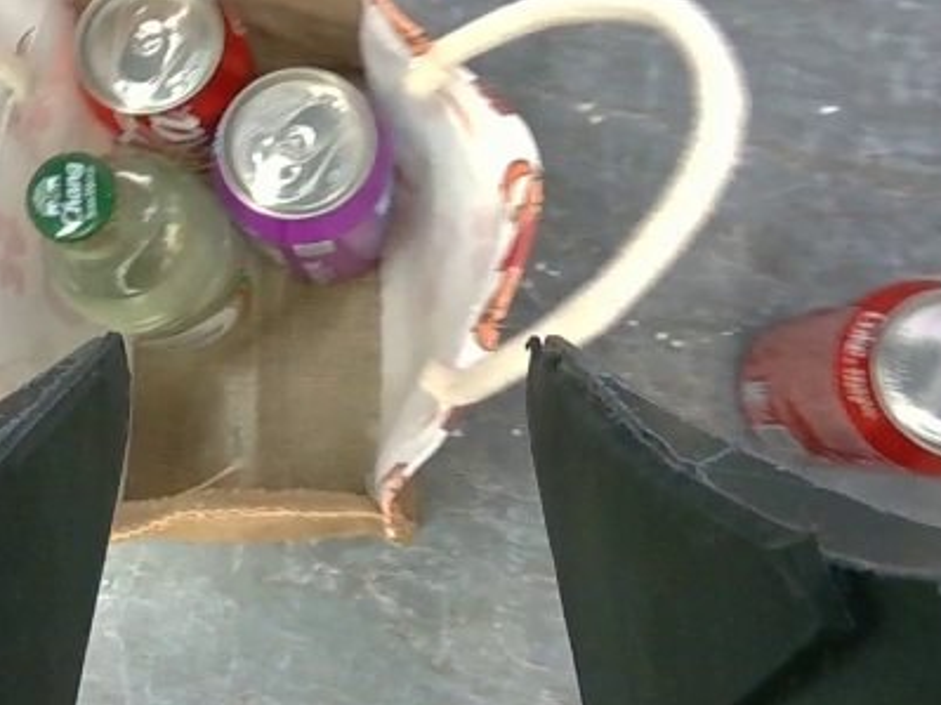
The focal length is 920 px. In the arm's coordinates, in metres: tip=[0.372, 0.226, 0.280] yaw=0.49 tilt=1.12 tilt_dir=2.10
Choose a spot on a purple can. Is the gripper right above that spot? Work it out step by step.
Purple can: at (303, 175)
Spot straight below the gripper: (377, 438)
Offset right in the picture ≈ -0.020 m
Offset up in the picture ≈ 0.083 m
Picture right, in the arm's axes = (cos(yaw), sin(yaw)) = (cos(0.49), sin(0.49)) = (0.882, 0.471)
Picture up, in the arm's axes = (-sin(yaw), cos(yaw)) = (-0.471, 0.882)
Move = offset right × picture right + offset up × picture up = -0.020 × (0.882, 0.471) + 0.083 × (-0.471, 0.882) = (-0.057, 0.064) m
Target = tip + move = (0.372, 0.226) + (-0.057, 0.064) = (0.315, 0.290) m
Length of the move = √((-0.057)² + 0.064²) = 0.086 m
Lined up (within 0.02 m)? 0.086 ≥ 0.02, so no
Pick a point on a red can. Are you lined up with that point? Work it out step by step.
Red can: at (928, 378)
Spot straight below the gripper: (377, 438)
Offset right in the picture ≈ 0.177 m
Offset up in the picture ≈ 0.013 m
Picture right, in the arm's axes = (cos(yaw), sin(yaw)) = (cos(0.49), sin(0.49)) = (0.882, 0.471)
Picture up, in the arm's axes = (-sin(yaw), cos(yaw)) = (-0.471, 0.882)
Move = offset right × picture right + offset up × picture up = 0.177 × (0.882, 0.471) + 0.013 × (-0.471, 0.882) = (0.150, 0.095) m
Target = tip + move = (0.372, 0.226) + (0.150, 0.095) = (0.522, 0.321) m
Length of the move = √(0.150² + 0.095²) = 0.178 m
Lined up (within 0.02 m)? 0.178 ≥ 0.02, so no
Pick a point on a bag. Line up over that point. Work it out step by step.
Bag: at (293, 435)
Spot straight below the gripper: (377, 438)
Offset right in the picture ≈ -0.037 m
Offset up in the picture ≈ 0.001 m
Picture right, in the arm's axes = (cos(yaw), sin(yaw)) = (cos(0.49), sin(0.49)) = (0.882, 0.471)
Picture up, in the arm's axes = (-sin(yaw), cos(yaw)) = (-0.471, 0.882)
Move = offset right × picture right + offset up × picture up = -0.037 × (0.882, 0.471) + 0.001 × (-0.471, 0.882) = (-0.033, -0.017) m
Target = tip + move = (0.372, 0.226) + (-0.033, -0.017) = (0.339, 0.209) m
Length of the move = √((-0.033)² + (-0.017)²) = 0.037 m
Lined up already (within 0.02 m)? 0.037 ≥ 0.02, so no
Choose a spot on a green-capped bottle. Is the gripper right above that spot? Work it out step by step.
Green-capped bottle: at (145, 248)
Spot straight below the gripper: (377, 438)
Offset right in the picture ≈ -0.071 m
Offset up in the picture ≈ 0.055 m
Picture right, in the arm's axes = (cos(yaw), sin(yaw)) = (cos(0.49), sin(0.49)) = (0.882, 0.471)
Picture up, in the arm's axes = (-sin(yaw), cos(yaw)) = (-0.471, 0.882)
Move = offset right × picture right + offset up × picture up = -0.071 × (0.882, 0.471) + 0.055 × (-0.471, 0.882) = (-0.089, 0.015) m
Target = tip + move = (0.372, 0.226) + (-0.089, 0.015) = (0.283, 0.241) m
Length of the move = √((-0.089)² + 0.015²) = 0.090 m
Lined up (within 0.02 m)? 0.090 ≥ 0.02, so no
